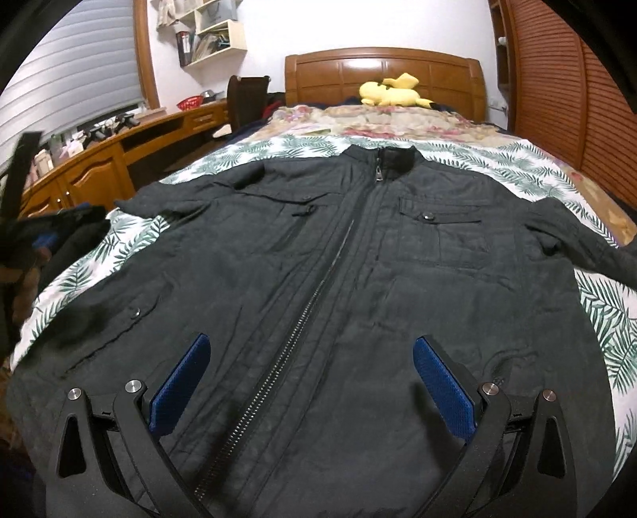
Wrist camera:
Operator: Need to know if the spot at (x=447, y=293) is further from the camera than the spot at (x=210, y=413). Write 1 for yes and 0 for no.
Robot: 1
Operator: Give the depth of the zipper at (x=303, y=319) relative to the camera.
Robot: 17.7 cm
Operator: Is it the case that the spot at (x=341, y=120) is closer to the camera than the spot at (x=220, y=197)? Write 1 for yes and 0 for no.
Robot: 0
